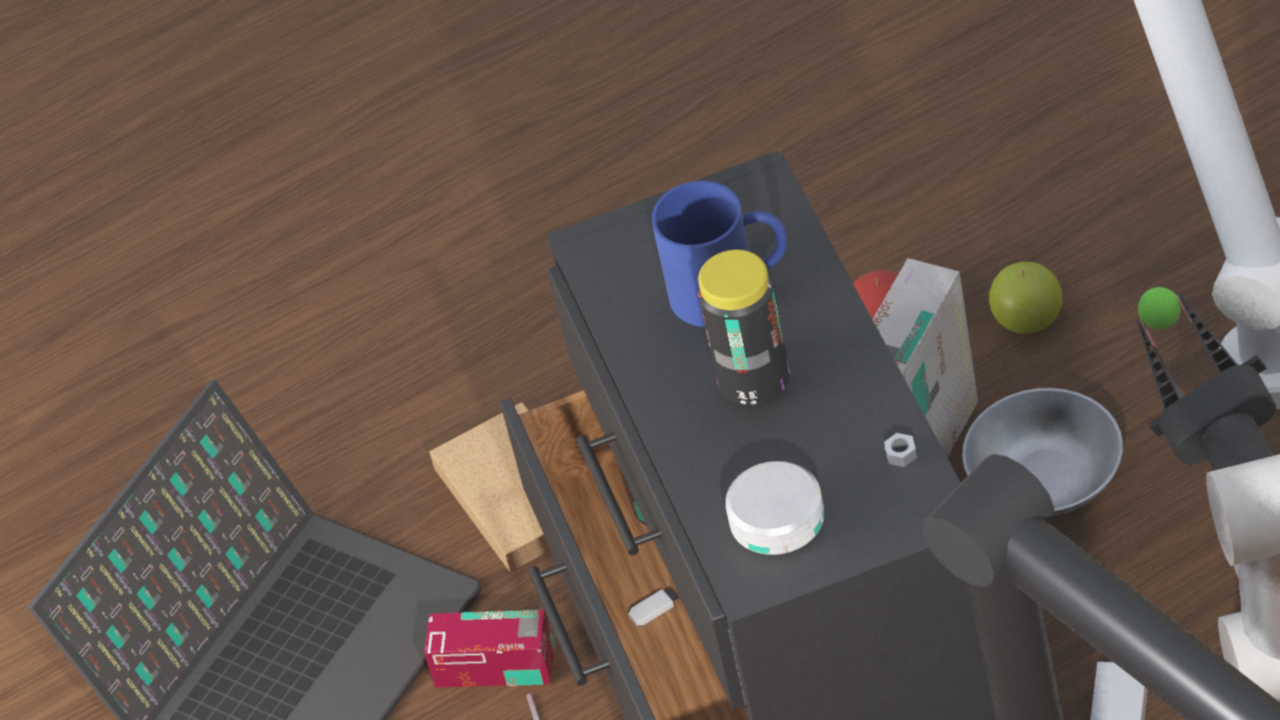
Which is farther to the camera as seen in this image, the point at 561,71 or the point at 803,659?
the point at 561,71

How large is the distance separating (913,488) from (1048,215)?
91.1 cm

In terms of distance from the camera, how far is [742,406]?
3.966 m

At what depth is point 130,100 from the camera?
5.055m

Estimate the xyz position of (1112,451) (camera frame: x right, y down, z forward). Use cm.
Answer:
(48.6, 9.4, 445.5)

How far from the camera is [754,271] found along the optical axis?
12.702 ft

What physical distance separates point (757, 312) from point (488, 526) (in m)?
0.728

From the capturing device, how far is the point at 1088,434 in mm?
4490

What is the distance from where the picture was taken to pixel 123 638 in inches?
173.45

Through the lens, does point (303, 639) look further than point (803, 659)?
Yes

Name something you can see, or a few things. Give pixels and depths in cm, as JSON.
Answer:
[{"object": "nut", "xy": [900, 443], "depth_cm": 390.2}, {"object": "jar", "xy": [743, 327], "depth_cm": 387.8}]

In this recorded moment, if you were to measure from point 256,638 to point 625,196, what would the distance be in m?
0.699

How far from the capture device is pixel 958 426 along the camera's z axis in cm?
452.6

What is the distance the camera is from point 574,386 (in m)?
4.663

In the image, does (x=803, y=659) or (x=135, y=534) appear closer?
(x=803, y=659)

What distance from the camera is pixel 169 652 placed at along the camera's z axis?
175.16 inches

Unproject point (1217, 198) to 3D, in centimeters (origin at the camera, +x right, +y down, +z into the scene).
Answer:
(57.4, -16.1, 430.4)

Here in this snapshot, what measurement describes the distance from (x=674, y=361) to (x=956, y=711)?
0.416 metres
